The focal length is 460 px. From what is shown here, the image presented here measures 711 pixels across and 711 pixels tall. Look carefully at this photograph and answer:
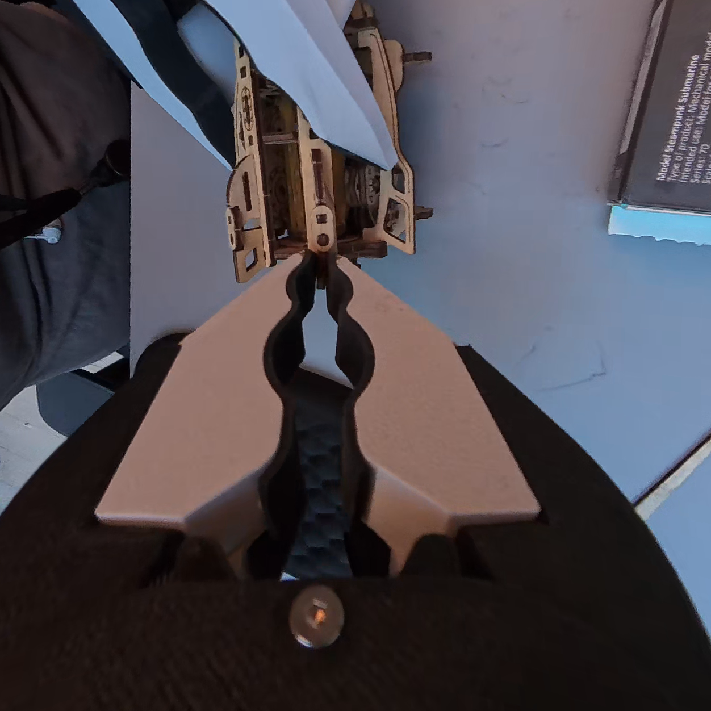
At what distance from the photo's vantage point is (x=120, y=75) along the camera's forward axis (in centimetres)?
35.5

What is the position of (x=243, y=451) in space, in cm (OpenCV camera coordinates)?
(-1.9, 1.4, 7.5)

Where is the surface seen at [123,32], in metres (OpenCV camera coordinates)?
(-0.079, -0.110, 0.136)

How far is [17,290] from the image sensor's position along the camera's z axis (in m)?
0.309

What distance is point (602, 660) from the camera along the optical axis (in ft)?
0.175

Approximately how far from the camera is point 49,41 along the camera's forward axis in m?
0.304

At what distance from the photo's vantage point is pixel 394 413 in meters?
0.083

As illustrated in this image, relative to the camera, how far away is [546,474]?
75mm

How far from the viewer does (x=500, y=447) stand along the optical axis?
3.09 inches

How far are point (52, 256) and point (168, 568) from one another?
344 millimetres

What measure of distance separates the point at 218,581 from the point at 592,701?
40mm

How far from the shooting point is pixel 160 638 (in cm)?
5.2

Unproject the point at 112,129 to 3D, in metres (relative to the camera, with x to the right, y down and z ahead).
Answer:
(-0.195, -0.182, 0.330)

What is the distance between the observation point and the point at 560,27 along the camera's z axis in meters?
0.165
